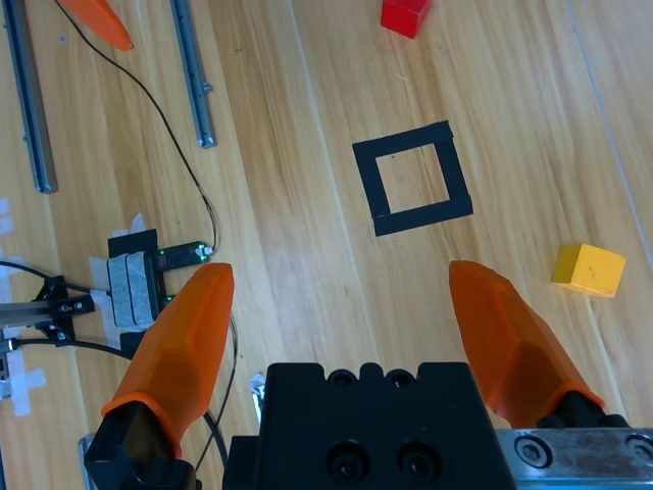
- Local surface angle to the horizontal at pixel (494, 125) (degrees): 0
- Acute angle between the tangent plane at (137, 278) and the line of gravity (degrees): 90
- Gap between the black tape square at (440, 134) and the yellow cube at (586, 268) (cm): 8.9
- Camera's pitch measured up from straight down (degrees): 7
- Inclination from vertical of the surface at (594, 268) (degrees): 89
